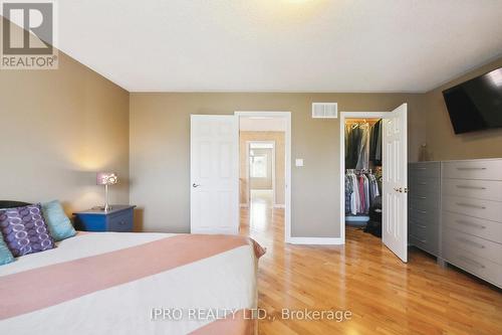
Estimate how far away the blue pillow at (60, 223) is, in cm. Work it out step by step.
Opposite edges: (49, 201), (66, 239)
Physical size: about 35.0 cm
Apparent size = sqrt((66 - 49)^2 + (239 - 201)^2) = 42 px
Focal length: about 210 px
Depth = focal length * physical size / apparent size = 210 * 35.0 / 42 = 175.0 cm
